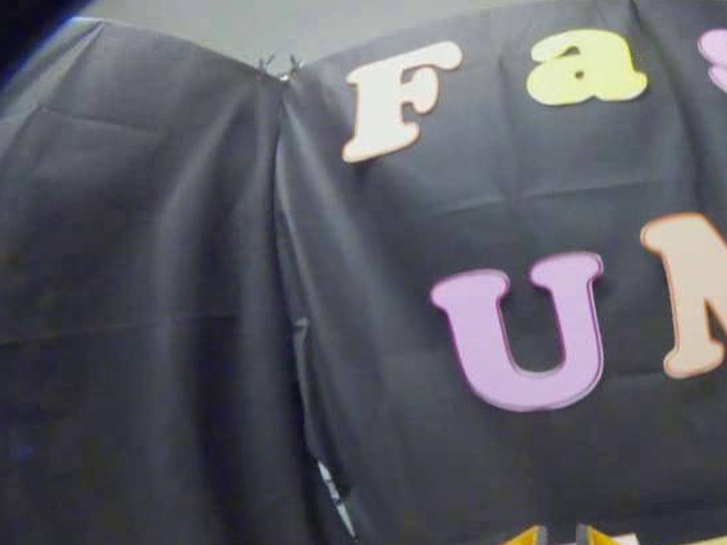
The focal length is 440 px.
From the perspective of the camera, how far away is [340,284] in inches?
38.16

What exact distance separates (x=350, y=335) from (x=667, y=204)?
0.708 m

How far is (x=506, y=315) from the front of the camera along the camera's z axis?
0.798 metres

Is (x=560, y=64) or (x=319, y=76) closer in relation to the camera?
(x=560, y=64)

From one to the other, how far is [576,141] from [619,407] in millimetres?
617

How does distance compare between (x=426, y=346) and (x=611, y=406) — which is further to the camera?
(x=426, y=346)

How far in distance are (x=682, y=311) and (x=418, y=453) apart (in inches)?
24.95

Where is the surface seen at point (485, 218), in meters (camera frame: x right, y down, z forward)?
(0.231, -0.123, 0.842)

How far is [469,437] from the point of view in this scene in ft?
2.650

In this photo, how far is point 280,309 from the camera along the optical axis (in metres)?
0.963

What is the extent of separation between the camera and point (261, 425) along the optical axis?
0.813 m

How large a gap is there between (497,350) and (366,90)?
795 millimetres

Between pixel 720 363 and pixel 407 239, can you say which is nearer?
pixel 720 363

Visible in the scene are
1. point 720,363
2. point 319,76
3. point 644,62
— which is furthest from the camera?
point 319,76

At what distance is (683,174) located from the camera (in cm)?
66.7

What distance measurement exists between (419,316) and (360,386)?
212 mm

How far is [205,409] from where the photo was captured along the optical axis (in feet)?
2.354

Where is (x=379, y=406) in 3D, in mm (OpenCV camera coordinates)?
(24, 320, 905)

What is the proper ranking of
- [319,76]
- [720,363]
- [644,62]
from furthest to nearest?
[319,76]
[644,62]
[720,363]

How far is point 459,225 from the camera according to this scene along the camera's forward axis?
867 mm

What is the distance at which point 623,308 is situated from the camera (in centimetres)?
68.9

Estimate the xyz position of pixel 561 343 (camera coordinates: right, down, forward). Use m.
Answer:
(0.364, 0.148, 0.739)

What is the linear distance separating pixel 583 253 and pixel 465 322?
0.273 m
